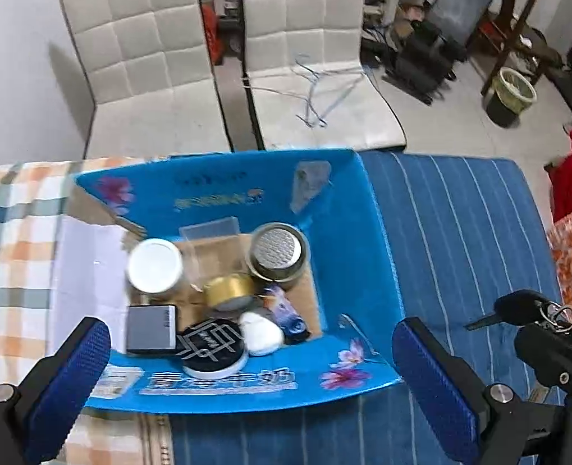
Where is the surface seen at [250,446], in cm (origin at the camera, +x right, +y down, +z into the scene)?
(-3.3, 23.9, 32.9)

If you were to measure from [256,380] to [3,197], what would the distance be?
491mm

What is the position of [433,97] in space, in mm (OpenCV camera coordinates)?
(807, -706, 1621)

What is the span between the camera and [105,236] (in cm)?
37.4

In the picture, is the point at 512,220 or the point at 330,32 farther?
the point at 330,32

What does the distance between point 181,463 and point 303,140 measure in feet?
2.537

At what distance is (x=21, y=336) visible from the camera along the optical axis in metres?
0.347

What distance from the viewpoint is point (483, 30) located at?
5.025 ft

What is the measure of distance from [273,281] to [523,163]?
175.6cm

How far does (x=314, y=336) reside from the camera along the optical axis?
37.9 centimetres

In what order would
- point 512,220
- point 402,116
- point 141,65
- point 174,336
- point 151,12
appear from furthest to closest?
point 402,116
point 141,65
point 151,12
point 512,220
point 174,336

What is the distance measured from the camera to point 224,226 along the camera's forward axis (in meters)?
0.386

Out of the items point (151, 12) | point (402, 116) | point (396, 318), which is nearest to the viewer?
point (396, 318)

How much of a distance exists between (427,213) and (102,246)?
437 mm

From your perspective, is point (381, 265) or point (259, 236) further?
point (259, 236)

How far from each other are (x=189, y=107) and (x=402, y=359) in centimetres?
97.2

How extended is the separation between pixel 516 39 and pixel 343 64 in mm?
1197

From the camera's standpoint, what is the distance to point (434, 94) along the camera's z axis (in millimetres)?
1635

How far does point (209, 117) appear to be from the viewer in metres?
0.909

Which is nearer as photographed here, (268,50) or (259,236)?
(259,236)

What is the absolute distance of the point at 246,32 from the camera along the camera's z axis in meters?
0.873

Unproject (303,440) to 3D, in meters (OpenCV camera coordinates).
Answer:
(0.025, 0.233, 0.335)

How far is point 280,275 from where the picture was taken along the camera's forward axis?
1.189ft
